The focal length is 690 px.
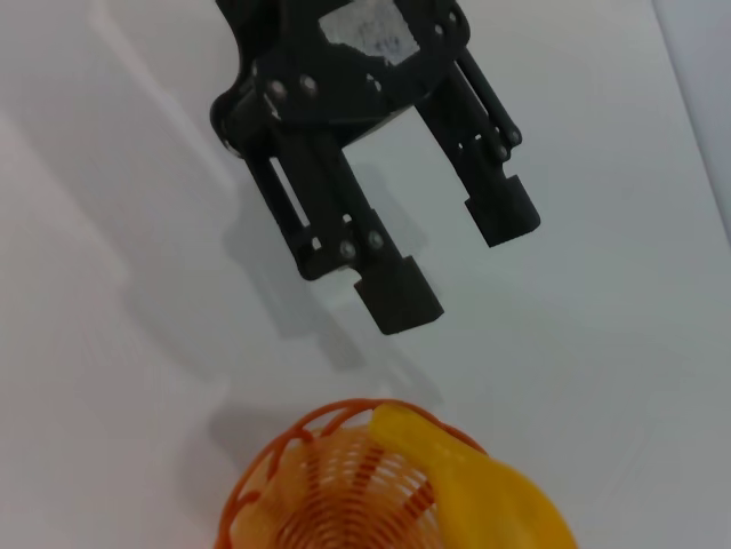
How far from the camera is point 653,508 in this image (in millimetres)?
337

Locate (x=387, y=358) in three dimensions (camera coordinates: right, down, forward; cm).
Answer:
(0.7, 3.7, 30.8)

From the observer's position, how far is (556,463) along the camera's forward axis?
1.062ft

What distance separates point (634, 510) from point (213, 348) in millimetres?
213

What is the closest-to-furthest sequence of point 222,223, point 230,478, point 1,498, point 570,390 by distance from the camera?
point 1,498 → point 230,478 → point 222,223 → point 570,390

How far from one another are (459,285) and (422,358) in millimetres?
49

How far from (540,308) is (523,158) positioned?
0.098m

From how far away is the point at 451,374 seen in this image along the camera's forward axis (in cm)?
31.9

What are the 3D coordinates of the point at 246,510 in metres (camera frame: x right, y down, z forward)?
(-0.041, 0.077, 0.227)

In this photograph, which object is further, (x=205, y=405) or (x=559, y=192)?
(x=559, y=192)

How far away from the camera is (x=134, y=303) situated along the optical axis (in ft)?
0.886

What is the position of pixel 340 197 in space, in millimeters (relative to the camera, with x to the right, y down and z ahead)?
(-7, -19, 165)

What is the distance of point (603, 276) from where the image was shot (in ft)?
1.291

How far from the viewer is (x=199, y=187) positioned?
0.305m

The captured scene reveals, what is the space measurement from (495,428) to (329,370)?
8.3 cm

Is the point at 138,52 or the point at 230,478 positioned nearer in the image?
the point at 230,478

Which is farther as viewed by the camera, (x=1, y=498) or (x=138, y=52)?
(x=138, y=52)

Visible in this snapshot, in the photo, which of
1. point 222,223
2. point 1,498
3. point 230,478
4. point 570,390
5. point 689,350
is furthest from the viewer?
point 689,350

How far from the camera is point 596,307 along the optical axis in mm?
380

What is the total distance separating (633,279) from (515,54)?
0.535ft

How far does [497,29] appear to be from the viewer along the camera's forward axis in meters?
0.452

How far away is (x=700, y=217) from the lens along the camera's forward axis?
45.9 cm

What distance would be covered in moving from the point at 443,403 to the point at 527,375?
5.2 cm
